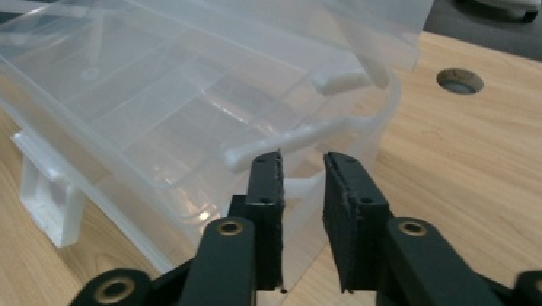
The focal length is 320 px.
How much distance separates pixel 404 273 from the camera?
0.060m

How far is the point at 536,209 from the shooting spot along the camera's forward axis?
0.248 metres

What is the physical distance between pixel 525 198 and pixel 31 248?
16.35 inches

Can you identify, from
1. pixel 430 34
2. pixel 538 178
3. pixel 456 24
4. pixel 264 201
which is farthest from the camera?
pixel 456 24

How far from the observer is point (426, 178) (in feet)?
0.911

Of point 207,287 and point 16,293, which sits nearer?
point 207,287

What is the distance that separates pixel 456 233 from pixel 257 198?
0.738 feet

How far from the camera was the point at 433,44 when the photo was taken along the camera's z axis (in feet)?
1.365

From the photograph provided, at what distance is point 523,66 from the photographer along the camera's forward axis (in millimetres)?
369

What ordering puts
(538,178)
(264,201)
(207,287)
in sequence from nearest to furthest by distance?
1. (207,287)
2. (264,201)
3. (538,178)

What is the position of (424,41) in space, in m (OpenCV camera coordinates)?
(0.207, -0.150, 0.423)

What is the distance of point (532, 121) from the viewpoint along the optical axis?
0.310m

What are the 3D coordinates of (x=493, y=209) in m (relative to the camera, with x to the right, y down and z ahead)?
(0.180, 0.046, 0.251)

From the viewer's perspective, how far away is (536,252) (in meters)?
0.225

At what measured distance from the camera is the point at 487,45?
1.382 metres

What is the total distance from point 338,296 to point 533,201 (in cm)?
18.1

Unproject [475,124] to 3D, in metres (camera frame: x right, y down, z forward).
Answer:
(0.207, -0.029, 0.315)

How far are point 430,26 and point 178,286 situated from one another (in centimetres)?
178.8

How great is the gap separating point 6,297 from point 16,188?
0.117m

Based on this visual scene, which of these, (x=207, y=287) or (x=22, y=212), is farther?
(x=22, y=212)

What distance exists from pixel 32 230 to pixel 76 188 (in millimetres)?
132

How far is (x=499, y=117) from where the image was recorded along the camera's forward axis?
0.319 metres

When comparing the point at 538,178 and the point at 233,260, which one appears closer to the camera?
the point at 233,260
